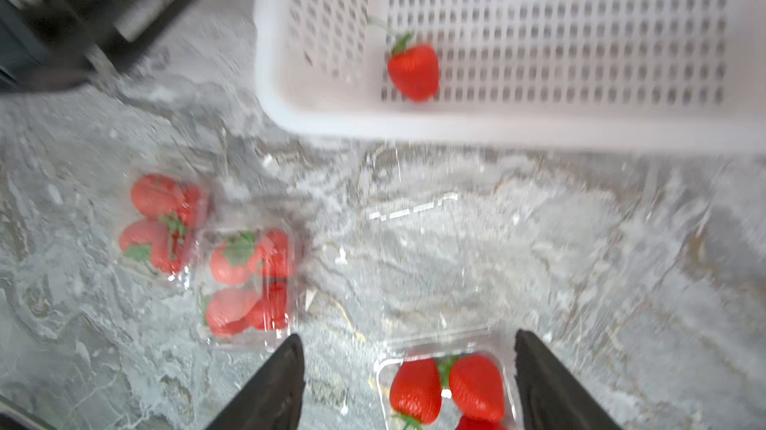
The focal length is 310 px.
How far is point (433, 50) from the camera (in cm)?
25.0
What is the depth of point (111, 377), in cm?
33.6
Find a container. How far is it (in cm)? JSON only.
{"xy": [487, 341], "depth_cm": 24.8}
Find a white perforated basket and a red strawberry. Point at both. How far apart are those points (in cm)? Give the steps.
White perforated basket: pixel (615, 26), depth ~ 24.1 cm
Red strawberry: pixel (474, 377), depth ~ 22.6 cm
Offset across the image ~ 27.3 cm
Depth offset = 24.1 - 22.6 = 1.5 cm
Straight-line distance = sqrt(offset across the image**2 + depth offset**2) = sqrt(27.3**2 + 1.5**2) = 27.3 cm
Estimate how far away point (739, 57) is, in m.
0.22
